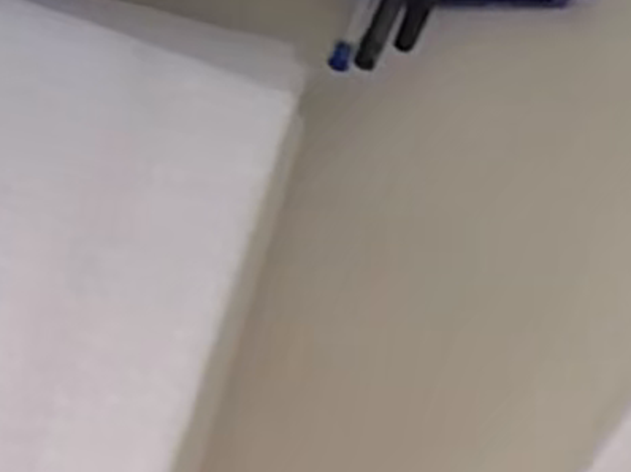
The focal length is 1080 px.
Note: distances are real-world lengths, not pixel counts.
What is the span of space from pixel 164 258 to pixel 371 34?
112 mm

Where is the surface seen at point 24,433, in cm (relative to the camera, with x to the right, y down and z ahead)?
(-8.8, 6.0, 34.6)

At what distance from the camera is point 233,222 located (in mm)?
338

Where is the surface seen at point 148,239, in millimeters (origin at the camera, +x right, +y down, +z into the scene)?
(-51, 1, 340)

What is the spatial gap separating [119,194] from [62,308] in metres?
0.039

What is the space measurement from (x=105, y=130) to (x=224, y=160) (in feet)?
0.126

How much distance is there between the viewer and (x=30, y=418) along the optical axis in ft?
1.134

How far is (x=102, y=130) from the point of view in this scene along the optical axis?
13.56 inches

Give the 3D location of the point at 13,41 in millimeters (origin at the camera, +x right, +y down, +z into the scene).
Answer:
(-94, -61, 349)

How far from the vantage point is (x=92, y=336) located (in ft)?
1.124

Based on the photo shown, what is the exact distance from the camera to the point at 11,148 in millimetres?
347

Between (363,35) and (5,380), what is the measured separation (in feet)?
0.544

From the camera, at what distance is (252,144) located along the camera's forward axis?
339 millimetres

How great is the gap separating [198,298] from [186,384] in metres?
0.026

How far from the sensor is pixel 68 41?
34.6cm

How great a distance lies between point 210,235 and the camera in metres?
0.338

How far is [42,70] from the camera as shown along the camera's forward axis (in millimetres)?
347

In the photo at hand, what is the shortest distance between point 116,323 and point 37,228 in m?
0.039
